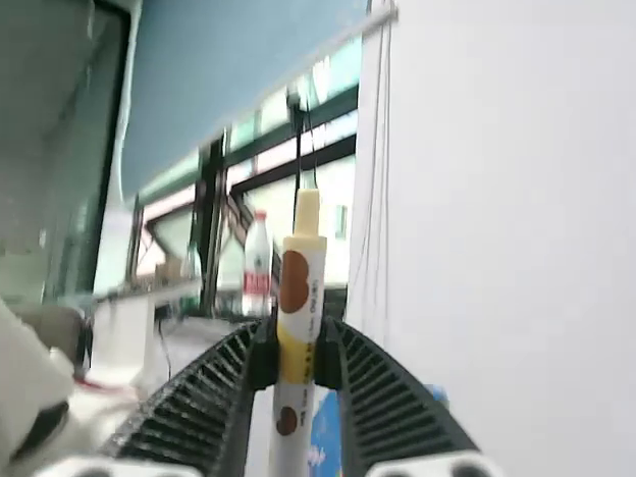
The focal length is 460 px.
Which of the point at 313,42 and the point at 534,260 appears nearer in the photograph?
the point at 534,260

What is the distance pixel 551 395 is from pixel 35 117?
2.851 metres

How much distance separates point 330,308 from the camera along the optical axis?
76.9 cm

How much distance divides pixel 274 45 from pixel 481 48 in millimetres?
614

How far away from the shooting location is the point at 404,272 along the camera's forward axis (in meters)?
0.651

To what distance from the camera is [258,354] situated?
0.114 m

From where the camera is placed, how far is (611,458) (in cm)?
41.9

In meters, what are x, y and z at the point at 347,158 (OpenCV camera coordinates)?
(0.067, -0.184, 1.055)

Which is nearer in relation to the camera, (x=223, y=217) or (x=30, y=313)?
(x=223, y=217)

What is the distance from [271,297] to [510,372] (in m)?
0.570

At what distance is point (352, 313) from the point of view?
719mm

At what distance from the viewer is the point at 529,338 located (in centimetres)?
49.7

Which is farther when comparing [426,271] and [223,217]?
[223,217]

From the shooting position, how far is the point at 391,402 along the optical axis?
9.2cm

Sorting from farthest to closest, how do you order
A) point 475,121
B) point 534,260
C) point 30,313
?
point 30,313 > point 475,121 > point 534,260

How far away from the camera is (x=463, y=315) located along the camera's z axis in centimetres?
56.3

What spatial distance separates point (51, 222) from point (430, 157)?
2.320 m

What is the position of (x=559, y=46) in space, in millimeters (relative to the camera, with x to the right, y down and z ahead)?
(285, -227, 537)

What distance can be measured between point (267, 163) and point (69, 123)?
69.81 inches

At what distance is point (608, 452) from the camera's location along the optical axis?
421 millimetres

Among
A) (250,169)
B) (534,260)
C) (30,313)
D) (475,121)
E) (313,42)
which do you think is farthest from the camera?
(30,313)

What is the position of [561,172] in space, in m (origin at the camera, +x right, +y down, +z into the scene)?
(0.270, -0.073, 0.506)

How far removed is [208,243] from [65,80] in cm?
171.3
